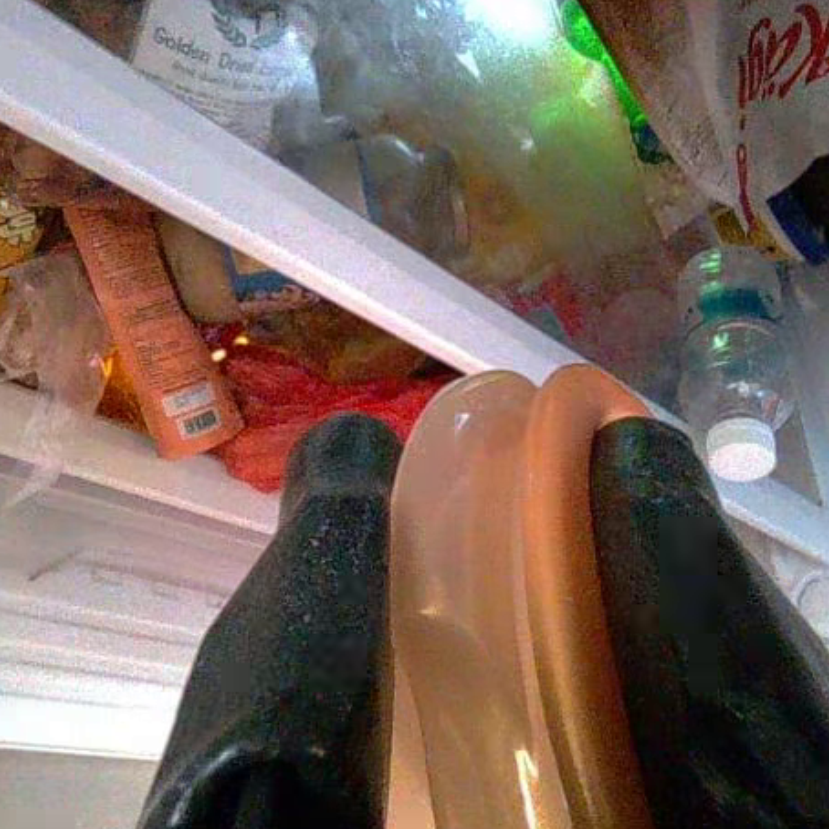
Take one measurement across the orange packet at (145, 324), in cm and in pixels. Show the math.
True size ≈ 3.6 cm
Edges: (114, 339), (181, 308)
Size in the image = sqrt((181 - 114)^2 + (339 - 308)^2) = 74 px
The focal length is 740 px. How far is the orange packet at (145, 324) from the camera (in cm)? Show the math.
Depth = focal length * true size / size in the image = 740 * 3.6 / 74 = 36.0 cm
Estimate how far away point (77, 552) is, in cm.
53.1
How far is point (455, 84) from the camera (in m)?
0.408
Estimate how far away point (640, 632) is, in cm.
6.3
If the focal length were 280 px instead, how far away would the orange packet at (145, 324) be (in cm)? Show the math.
Depth = focal length * true size / size in the image = 280 * 3.6 / 74 = 13.6 cm
